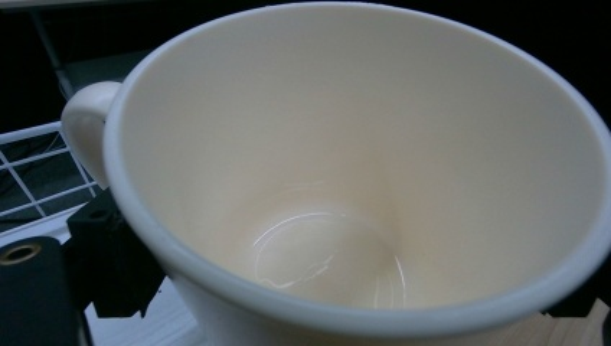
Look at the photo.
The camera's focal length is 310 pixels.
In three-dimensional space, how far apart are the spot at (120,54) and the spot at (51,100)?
44 cm.

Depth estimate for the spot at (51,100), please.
158 cm.

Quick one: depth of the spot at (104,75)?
165 cm.

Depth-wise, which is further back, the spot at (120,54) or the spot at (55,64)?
The spot at (120,54).

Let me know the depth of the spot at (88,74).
160 cm.

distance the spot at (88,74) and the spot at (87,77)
3 cm.

